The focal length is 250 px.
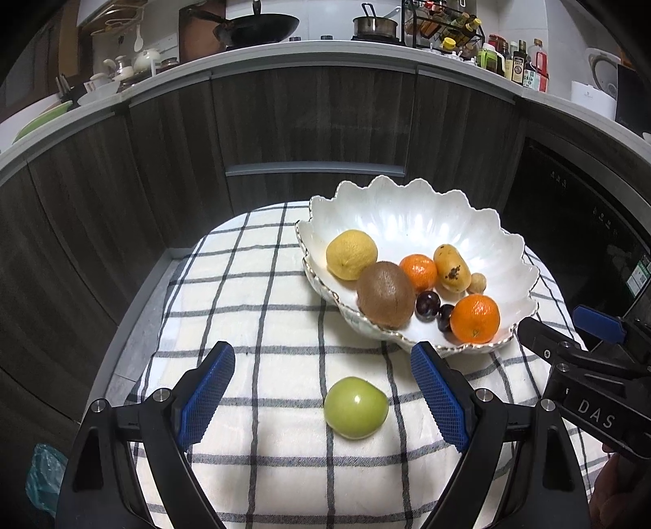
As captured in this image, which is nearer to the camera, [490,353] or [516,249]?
[490,353]

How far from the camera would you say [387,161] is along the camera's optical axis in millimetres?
709

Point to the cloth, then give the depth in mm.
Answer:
[252, 285], 292 mm

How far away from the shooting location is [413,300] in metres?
0.22

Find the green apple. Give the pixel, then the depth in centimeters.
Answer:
(355,407), 15.4 centimeters

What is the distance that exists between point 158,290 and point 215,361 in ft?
3.51

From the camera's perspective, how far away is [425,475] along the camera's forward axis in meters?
0.14

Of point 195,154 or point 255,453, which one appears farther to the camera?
point 195,154

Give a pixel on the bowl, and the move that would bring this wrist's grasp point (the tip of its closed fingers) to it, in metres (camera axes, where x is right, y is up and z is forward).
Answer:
(407, 220), offset (0.128, 0.119, 0.227)

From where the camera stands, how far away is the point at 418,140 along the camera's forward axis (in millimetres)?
644

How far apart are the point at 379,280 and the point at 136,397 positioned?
268 mm

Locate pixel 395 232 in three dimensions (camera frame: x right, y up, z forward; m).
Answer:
(0.106, 0.064, 0.352)

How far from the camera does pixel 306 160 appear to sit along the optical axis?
2.381 ft

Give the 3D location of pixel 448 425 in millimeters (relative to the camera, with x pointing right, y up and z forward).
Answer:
(43, -51, 66)

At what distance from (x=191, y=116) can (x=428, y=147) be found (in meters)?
0.76

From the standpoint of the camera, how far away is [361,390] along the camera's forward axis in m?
0.16

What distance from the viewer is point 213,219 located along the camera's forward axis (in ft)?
2.90

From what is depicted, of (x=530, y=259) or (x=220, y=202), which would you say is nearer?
(x=530, y=259)

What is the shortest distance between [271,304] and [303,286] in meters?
0.04

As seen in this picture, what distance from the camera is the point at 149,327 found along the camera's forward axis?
791mm
